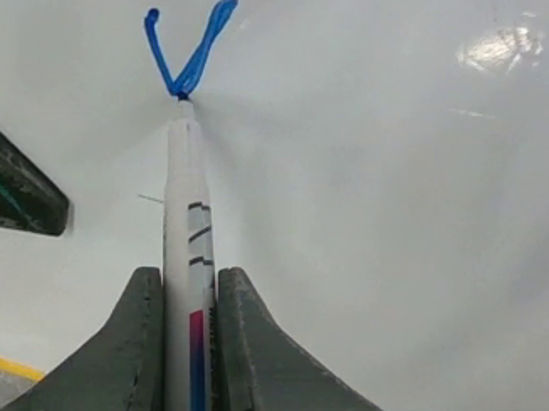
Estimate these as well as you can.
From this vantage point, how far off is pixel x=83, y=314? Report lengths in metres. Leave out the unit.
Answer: 0.243
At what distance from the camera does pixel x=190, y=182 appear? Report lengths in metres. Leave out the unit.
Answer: 0.155
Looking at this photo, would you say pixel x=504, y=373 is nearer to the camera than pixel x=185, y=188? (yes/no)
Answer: no
